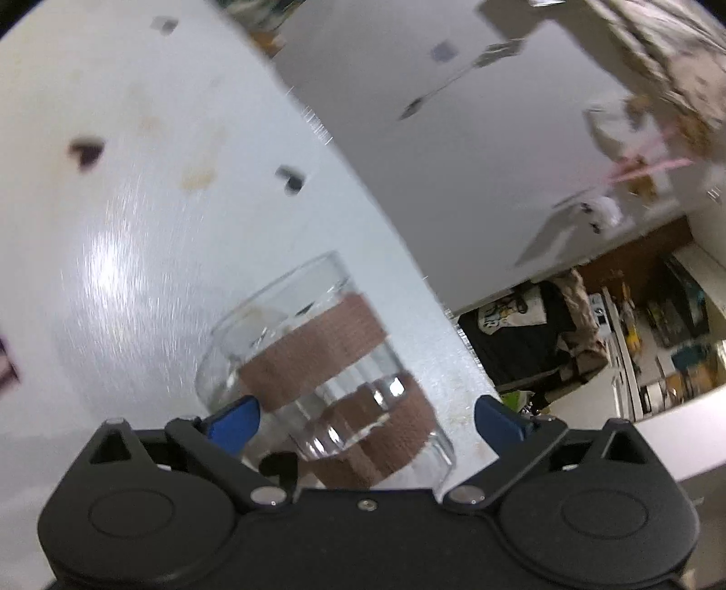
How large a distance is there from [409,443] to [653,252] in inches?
130.48

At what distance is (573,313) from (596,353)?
181 millimetres

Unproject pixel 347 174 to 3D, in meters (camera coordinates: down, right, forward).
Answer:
(-0.148, -0.024, 0.334)

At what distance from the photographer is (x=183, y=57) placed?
0.714 feet

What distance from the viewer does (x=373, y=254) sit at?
1.025 feet

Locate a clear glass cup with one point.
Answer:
[318, 363]

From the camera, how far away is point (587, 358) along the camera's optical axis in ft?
3.205

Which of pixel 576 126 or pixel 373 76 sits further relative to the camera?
pixel 373 76

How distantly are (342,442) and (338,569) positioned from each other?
10.3 centimetres

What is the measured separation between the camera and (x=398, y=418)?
149 millimetres

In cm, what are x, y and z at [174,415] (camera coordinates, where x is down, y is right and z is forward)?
(5.0, -9.8, 14.3)

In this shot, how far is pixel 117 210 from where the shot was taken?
15.0 centimetres

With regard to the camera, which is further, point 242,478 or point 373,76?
point 373,76

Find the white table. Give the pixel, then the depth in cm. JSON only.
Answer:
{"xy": [114, 227], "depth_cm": 14.6}

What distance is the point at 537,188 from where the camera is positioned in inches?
30.22

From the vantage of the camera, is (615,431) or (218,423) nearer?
(615,431)

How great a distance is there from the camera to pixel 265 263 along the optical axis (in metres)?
0.220

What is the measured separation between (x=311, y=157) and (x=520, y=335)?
0.924 metres

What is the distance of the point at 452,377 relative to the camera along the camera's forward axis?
334 mm
